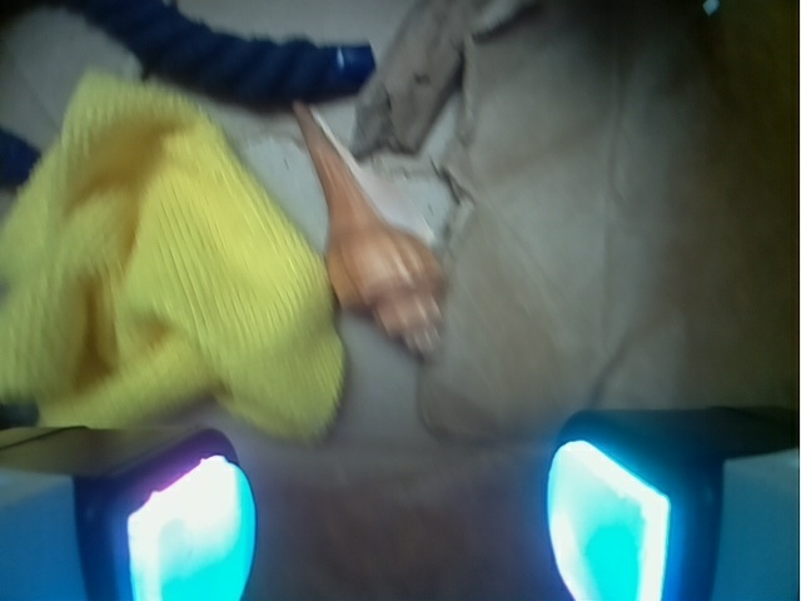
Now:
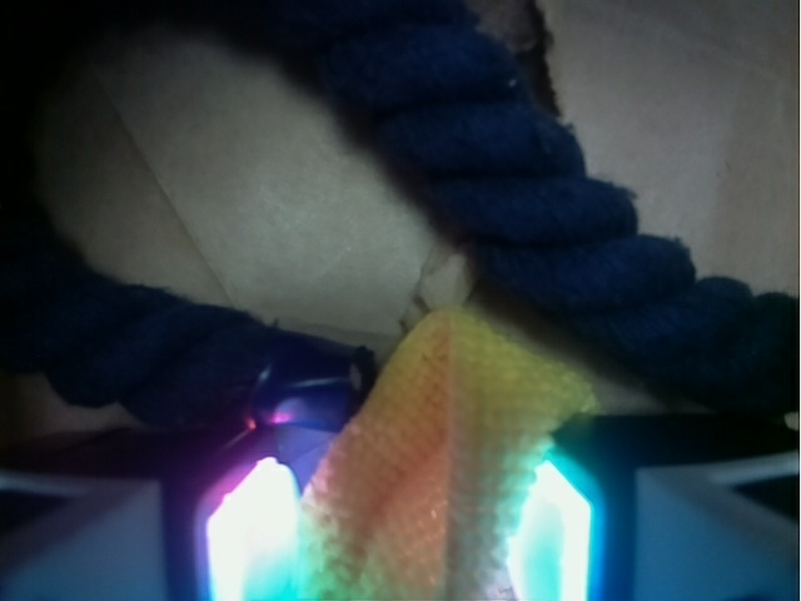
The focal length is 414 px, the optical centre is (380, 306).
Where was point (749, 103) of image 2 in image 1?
out of view
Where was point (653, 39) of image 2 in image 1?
out of view
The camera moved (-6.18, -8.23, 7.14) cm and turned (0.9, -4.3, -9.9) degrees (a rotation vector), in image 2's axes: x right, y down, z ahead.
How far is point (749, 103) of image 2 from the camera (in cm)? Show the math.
In image 1: out of view, so can't triangulate
Estimated depth ≈ 5.0 cm
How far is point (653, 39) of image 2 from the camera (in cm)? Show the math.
In image 1: out of view, so can't triangulate
Estimated depth ≈ 5.0 cm
